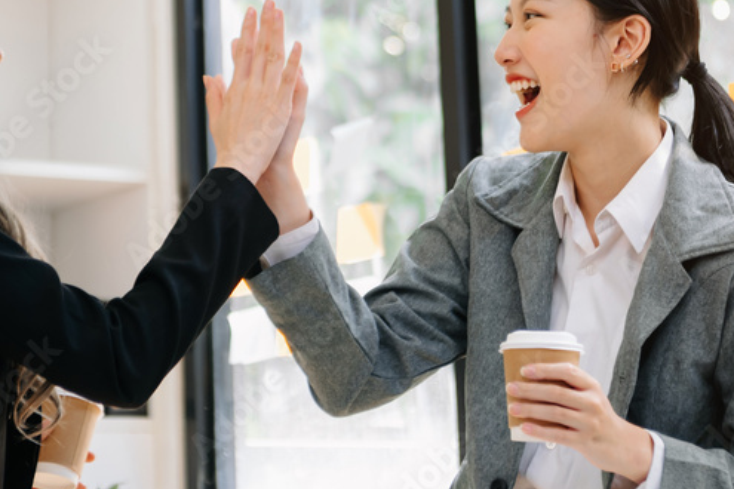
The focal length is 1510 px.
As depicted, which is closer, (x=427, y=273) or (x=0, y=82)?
(x=427, y=273)

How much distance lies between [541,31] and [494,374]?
437mm

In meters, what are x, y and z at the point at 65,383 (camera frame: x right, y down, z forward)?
(-0.29, 0.13, 1.47)

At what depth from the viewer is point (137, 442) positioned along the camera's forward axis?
3840 mm

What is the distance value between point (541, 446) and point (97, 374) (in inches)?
21.5

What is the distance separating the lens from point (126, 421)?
12.6 feet

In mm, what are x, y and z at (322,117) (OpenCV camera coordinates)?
(-103, -293, 3486)

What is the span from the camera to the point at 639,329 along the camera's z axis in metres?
1.67

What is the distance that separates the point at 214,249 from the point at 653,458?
1.65 ft

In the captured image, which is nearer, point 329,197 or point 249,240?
point 249,240

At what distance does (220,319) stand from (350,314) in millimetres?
1995

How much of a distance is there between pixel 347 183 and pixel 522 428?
1.87 m

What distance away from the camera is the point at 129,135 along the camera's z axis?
3988mm

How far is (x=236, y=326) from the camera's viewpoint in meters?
3.70

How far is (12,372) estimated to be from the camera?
5.02 feet

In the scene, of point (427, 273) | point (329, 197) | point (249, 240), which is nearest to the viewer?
point (249, 240)

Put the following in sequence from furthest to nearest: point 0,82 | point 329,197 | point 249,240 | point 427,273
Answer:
point 0,82
point 329,197
point 427,273
point 249,240

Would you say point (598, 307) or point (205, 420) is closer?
point (598, 307)

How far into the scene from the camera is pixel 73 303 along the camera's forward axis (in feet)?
4.83

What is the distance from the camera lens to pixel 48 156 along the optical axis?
420cm

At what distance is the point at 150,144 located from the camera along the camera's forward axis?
3.93 meters

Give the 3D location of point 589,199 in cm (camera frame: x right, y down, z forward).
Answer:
(28, -6, 187)

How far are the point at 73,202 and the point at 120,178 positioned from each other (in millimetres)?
299
